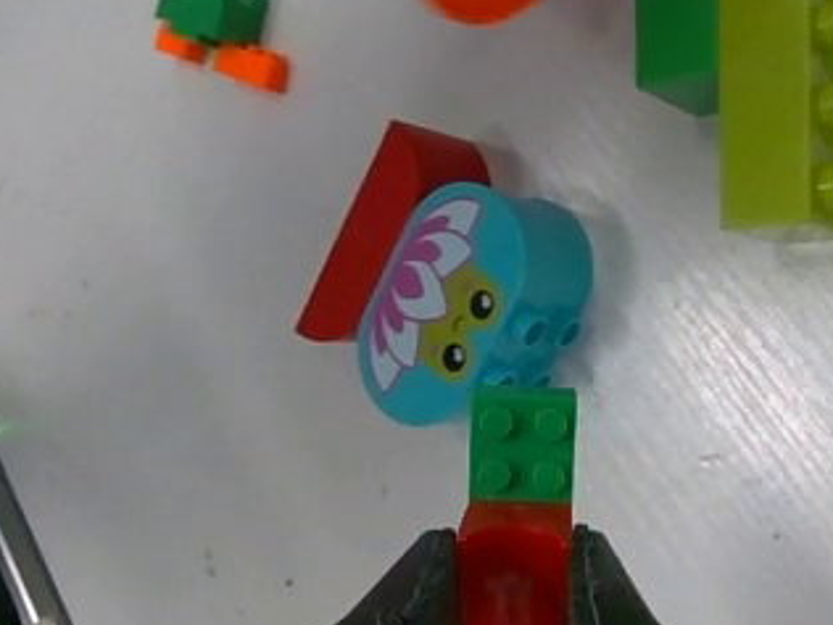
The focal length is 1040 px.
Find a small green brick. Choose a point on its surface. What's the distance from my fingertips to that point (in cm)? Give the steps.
Where the fingertips would meet: at (512, 553), depth ≈ 14.9 cm
Small green brick: at (520, 428), depth ≈ 15.2 cm
Ahead = object depth - fingertip depth = 15.2 - 14.9 = 0.3 cm
Right of the fingertips ≈ 0.1 cm
Down from the fingertips ≈ -1.8 cm
Distance = sqrt(ahead^2 + right^2 + down^2) = sqrt(0.3^2 + 0.1^2 + (-1.8)^2) = 1.8 cm
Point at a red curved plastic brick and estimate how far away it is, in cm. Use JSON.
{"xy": [515, 547], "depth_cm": 14.4}
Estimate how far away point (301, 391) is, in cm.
32.3
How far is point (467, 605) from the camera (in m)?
0.15
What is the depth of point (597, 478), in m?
0.27
